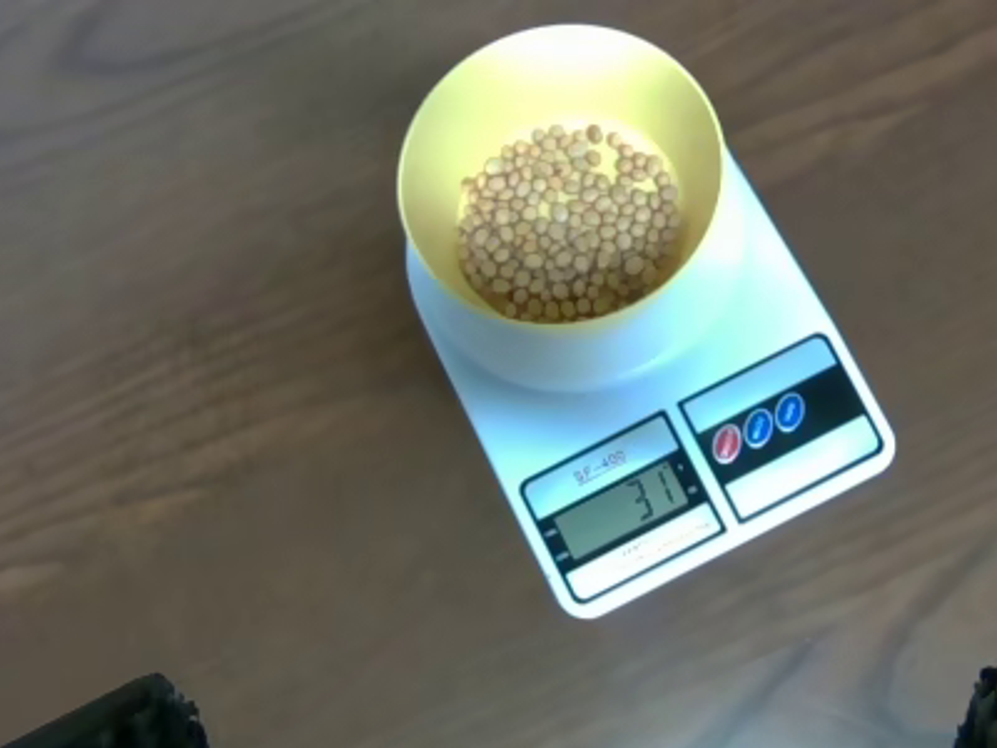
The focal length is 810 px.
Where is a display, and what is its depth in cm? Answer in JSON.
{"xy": [624, 494], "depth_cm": 32.8}
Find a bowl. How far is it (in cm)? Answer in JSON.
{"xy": [527, 73], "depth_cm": 31.3}
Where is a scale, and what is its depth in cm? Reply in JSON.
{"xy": [803, 297], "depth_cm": 33.5}
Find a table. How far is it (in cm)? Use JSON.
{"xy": [78, 375], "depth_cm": 38.1}
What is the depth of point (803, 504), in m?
0.33
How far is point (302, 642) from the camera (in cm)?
34.6
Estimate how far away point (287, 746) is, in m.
0.34
